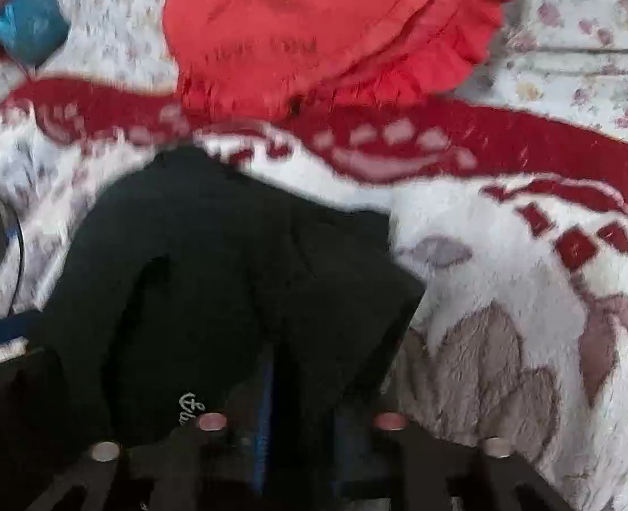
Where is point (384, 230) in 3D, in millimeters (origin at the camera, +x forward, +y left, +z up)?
(177, -36, 13)

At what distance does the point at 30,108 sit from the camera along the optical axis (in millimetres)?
421

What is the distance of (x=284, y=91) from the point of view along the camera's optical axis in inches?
11.73

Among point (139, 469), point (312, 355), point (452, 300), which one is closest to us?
point (139, 469)

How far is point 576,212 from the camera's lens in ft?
0.550

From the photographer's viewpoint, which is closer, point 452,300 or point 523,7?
point 452,300

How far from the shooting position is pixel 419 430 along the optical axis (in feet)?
0.243

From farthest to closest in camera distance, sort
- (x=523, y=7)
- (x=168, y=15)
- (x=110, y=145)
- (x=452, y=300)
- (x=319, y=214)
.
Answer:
(x=110, y=145) → (x=168, y=15) → (x=523, y=7) → (x=319, y=214) → (x=452, y=300)

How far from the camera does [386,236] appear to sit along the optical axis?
17.5cm

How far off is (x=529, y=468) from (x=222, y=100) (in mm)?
368

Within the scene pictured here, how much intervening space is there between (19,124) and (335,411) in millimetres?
645

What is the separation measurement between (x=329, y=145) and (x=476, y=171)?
0.357 feet

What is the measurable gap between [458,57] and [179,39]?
0.300 m

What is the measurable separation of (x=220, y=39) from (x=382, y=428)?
35.5 cm

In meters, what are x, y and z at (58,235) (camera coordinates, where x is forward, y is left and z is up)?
(0.282, 0.253, 0.022)

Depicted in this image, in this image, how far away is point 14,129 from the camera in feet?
1.308

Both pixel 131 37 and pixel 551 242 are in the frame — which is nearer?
pixel 551 242

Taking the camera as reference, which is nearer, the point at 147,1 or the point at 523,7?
the point at 523,7

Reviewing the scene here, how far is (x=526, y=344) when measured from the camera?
13.7 cm

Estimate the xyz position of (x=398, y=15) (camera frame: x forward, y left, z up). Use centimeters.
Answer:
(23.7, -7.3, 19.9)

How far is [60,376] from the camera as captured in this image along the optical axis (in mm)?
127

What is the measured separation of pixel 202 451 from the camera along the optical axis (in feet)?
0.215

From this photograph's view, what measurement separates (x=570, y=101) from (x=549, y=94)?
0.025 metres
